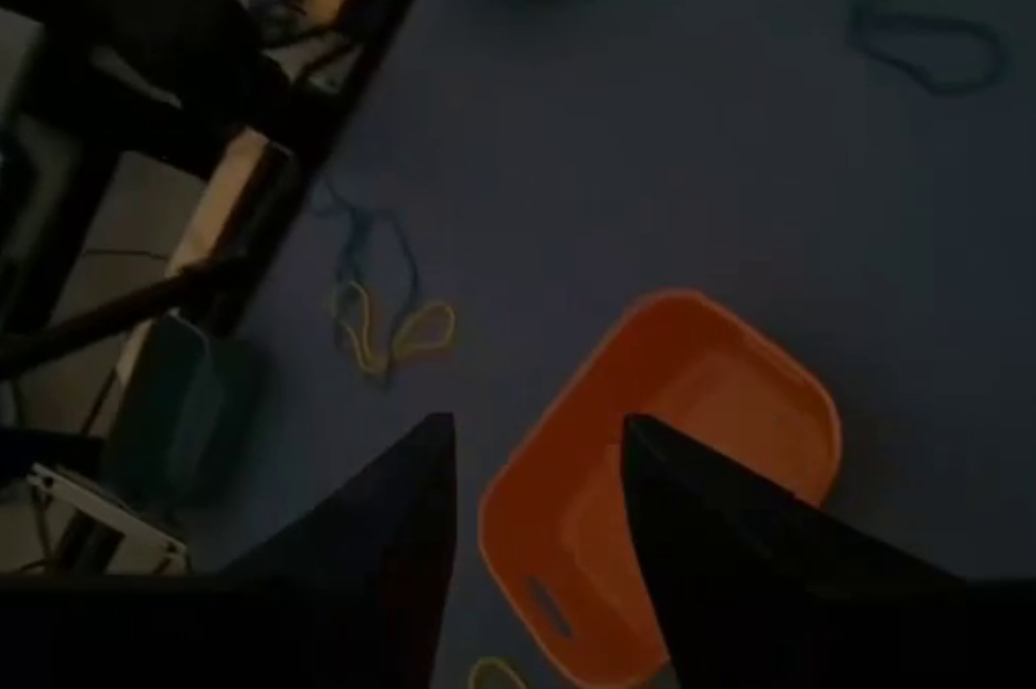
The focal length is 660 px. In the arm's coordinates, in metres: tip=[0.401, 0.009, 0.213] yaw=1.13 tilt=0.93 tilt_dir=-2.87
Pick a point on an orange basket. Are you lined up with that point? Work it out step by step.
Orange basket: at (684, 365)
Going straight down, the gripper lands at: (863, 492)
Gap right in the picture ≈ -0.066 m
Gap up in the picture ≈ 0.061 m
Picture right, in the arm's axes = (cos(yaw), sin(yaw)) = (cos(1.13), sin(1.13)) = (0.427, 0.904)
Picture up, in the arm's axes = (-sin(yaw), cos(yaw)) = (-0.904, 0.427)
Move = gap right × picture right + gap up × picture up = -0.066 × (0.427, 0.904) + 0.061 × (-0.904, 0.427) = (-0.083, -0.034) m
New position = tip + move = (0.401, 0.009) + (-0.083, -0.034) = (0.318, -0.025) m
Length of the move = √((-0.083)² + (-0.034)²) = 0.090 m
Lined up (within 0.02 m)? 0.090 ≥ 0.02, so no
